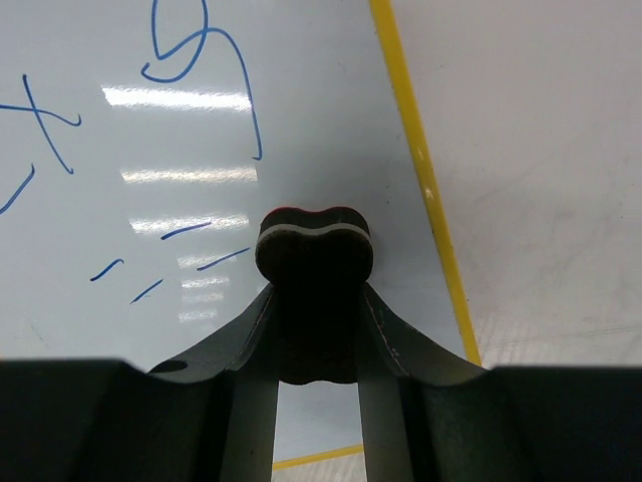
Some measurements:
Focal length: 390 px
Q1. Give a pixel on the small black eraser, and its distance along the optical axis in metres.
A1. column 315, row 263, 0.133 m

